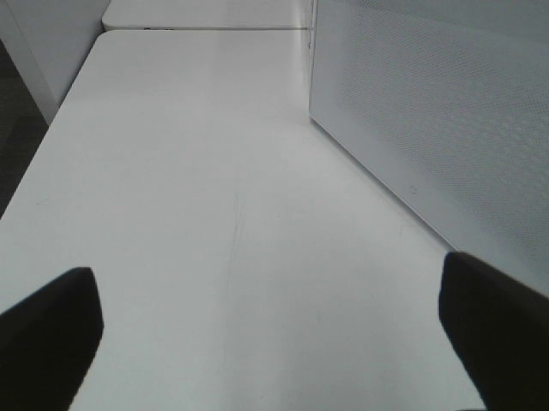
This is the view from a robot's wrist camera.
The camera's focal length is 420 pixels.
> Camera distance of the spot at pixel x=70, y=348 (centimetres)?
10.4 centimetres
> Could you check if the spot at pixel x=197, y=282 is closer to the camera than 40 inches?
yes
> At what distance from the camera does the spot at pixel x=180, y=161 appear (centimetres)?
53.0 centimetres
